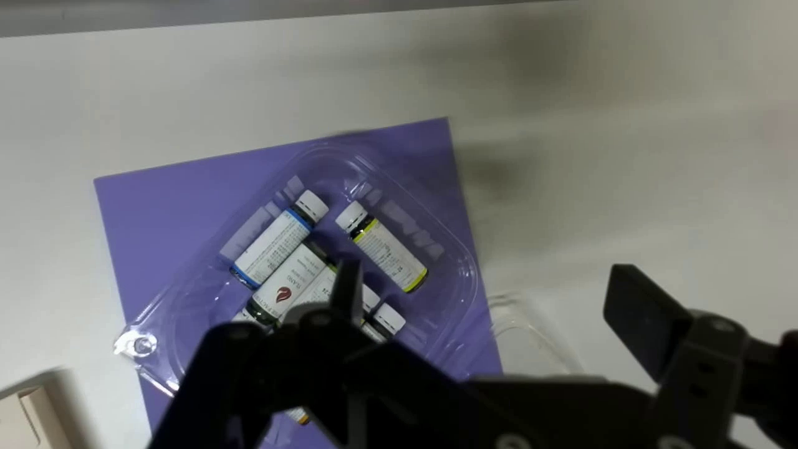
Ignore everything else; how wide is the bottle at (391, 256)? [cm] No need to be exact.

Approximately 2 centimeters

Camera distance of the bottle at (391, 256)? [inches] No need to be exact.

Approximately 13 inches

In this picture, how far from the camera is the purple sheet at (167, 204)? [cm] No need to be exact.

Approximately 32 centimeters

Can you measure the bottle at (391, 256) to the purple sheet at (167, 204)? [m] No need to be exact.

Approximately 0.16 meters

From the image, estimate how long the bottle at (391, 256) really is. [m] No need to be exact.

Approximately 0.08 meters

